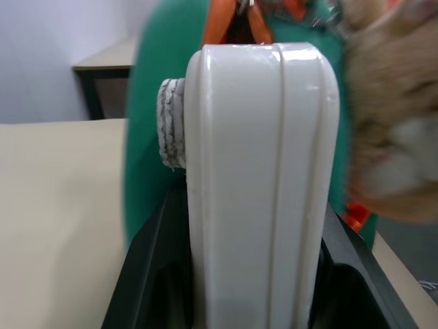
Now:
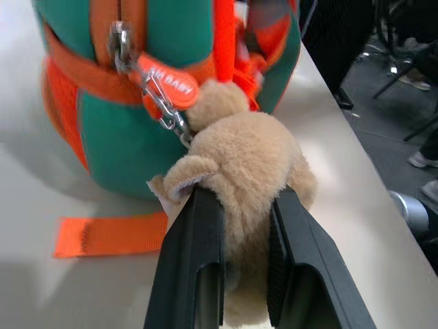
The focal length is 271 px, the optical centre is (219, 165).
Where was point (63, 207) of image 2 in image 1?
out of view
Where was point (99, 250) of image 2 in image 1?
out of view
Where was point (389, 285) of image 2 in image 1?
out of view
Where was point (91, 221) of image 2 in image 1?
out of view
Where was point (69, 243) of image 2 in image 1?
out of view
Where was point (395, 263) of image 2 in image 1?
out of view
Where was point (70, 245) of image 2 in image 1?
out of view
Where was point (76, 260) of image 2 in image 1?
out of view
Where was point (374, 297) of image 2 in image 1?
out of view
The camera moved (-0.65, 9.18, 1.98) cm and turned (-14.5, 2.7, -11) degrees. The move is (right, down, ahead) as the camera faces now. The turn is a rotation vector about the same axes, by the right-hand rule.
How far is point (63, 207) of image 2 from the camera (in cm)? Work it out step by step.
Match in image 1: out of view, so can't triangulate
Depth by eye ≈ 17.4 cm
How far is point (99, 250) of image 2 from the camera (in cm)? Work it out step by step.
Match in image 1: out of view, so can't triangulate
Depth by eye ≈ 16.1 cm
